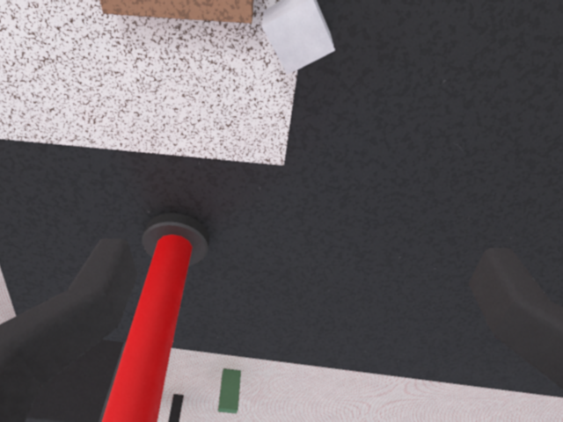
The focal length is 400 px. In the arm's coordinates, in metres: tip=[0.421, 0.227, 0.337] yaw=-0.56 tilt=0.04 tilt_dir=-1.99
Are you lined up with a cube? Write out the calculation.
Cube: at (297, 32)
Going straight down, the gripper lands at: (290, 11)
Offset right in the picture ≈ 0.006 m
Offset up in the picture ≈ -0.017 m
Picture right, in the arm's axes = (cos(yaw), sin(yaw)) = (cos(-0.56), sin(-0.56)) = (0.847, -0.531)
Picture up, in the arm's axes = (-sin(yaw), cos(yaw)) = (0.531, 0.847)
Move = offset right × picture right + offset up × picture up = 0.006 × (0.847, -0.531) + (-0.017) × (0.531, 0.847) = (-0.004, -0.018) m
Target = tip + move = (0.421, 0.227) + (-0.004, -0.018) = (0.417, 0.209) m
Distance to move = √((-0.004)² + (-0.018)²) = 0.018 m
Lined up (within 0.02 m)? 0.018 < 0.02, so yes
